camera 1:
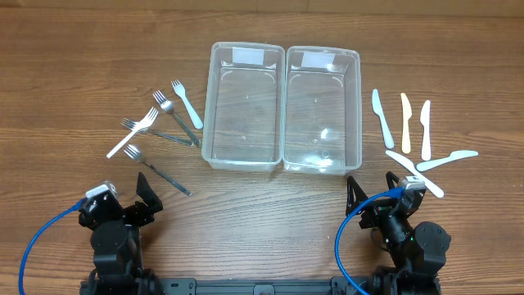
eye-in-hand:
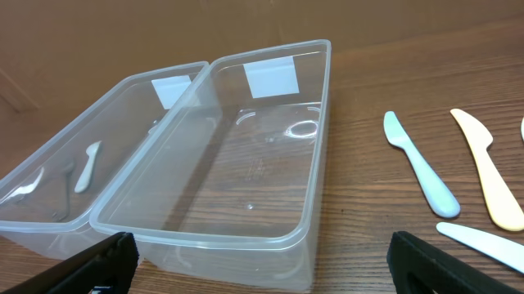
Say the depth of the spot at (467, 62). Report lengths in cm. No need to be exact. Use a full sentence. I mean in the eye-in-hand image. The distance between the camera and the spot at (467, 62) comes out to 41 centimeters.
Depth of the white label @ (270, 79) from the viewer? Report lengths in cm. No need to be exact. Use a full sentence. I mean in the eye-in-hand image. The distance between the camera and the white label @ (270, 79) comes out to 43 centimeters.
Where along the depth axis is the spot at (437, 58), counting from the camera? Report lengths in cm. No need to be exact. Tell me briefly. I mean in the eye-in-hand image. The spot at (437, 58) is at a depth of 44 centimeters.
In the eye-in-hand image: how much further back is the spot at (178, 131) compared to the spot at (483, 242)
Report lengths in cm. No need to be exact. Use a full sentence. The spot at (178, 131) is more remote from the camera than the spot at (483, 242) by 12 centimeters.
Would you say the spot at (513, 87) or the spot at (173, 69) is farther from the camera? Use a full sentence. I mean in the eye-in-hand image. Of the two, the spot at (513, 87) and the spot at (173, 69), the farther is the spot at (173, 69).
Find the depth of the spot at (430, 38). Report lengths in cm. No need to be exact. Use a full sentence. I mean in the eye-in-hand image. The distance from the camera to the spot at (430, 38) is 50 centimeters.
